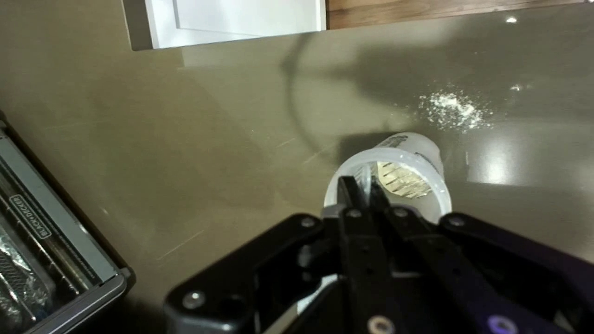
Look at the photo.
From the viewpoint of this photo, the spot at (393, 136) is 346 mm away.
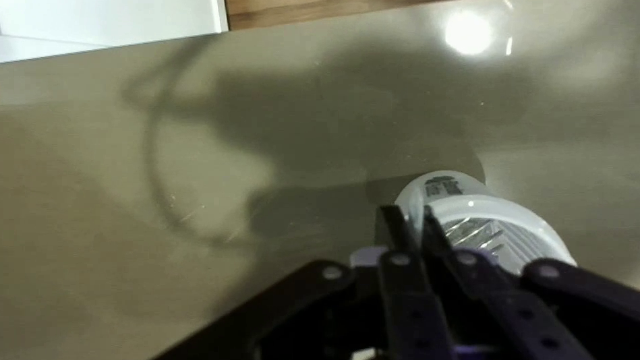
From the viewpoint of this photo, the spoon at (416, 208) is 163 mm away.
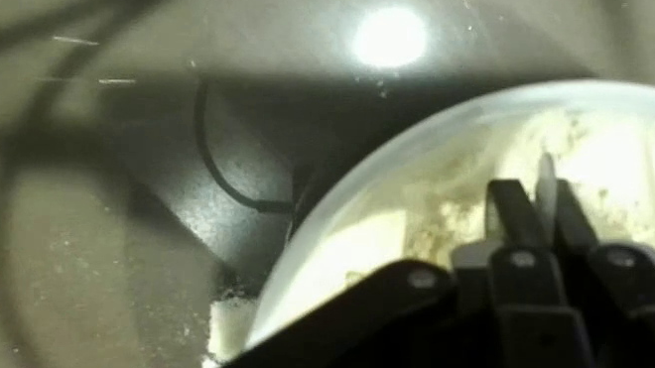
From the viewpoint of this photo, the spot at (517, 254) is 126 mm away.
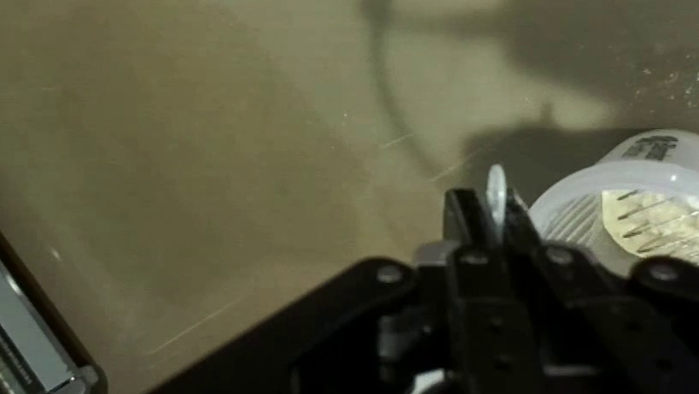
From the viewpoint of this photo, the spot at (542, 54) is 327 mm away.
